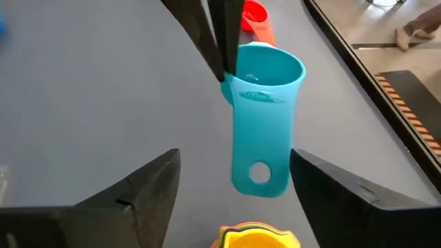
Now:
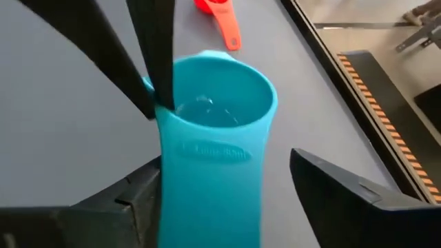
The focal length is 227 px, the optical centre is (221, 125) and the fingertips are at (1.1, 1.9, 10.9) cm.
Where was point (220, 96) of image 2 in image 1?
[263, 74]
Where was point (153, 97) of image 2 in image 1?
[222, 68]
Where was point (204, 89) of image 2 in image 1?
[252, 69]
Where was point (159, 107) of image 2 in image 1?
[226, 73]
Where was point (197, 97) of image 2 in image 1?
[246, 74]
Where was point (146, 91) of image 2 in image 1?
[219, 62]
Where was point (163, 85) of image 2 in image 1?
[230, 59]
